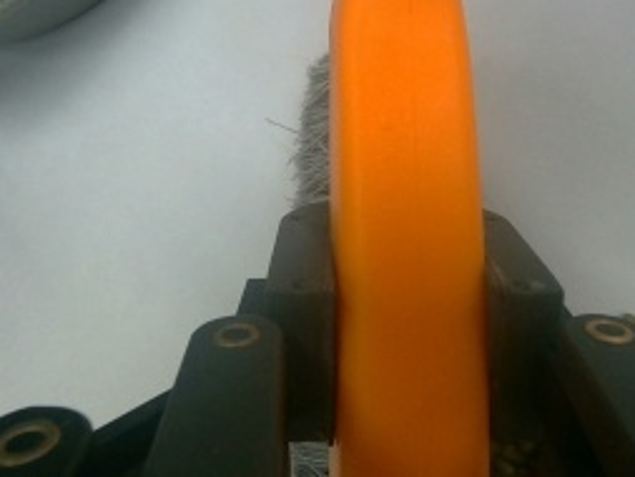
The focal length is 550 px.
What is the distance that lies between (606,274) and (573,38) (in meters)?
0.055

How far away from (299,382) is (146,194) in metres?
0.114

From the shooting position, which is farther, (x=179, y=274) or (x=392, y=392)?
(x=179, y=274)

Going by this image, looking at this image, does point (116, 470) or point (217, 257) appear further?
point (217, 257)

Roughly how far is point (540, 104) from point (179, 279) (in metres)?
0.108

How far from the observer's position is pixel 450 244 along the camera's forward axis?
7.4 centimetres

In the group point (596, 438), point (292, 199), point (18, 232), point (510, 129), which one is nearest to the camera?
point (596, 438)

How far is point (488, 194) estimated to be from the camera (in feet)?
0.412

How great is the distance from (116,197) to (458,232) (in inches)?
5.27

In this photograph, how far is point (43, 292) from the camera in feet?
0.608

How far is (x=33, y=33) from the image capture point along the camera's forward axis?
20.3 centimetres

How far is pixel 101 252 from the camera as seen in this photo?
6.97 inches

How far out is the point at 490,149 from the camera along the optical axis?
127mm

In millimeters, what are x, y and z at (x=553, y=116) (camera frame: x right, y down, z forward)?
(54, -28, 122)

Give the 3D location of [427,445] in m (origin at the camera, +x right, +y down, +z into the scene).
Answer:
(0.015, 0.028, 0.072)

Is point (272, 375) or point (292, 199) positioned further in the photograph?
point (292, 199)

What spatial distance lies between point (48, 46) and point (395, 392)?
0.637 ft

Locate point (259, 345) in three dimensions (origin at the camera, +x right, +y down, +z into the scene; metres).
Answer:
(-0.007, 0.014, 0.071)

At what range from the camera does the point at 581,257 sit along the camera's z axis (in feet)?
0.374

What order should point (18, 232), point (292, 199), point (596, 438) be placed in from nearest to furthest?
1. point (596, 438)
2. point (292, 199)
3. point (18, 232)

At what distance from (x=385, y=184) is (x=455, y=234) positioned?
0.47 inches

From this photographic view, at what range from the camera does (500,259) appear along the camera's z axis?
8.0cm

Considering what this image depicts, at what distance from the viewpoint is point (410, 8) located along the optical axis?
76 millimetres
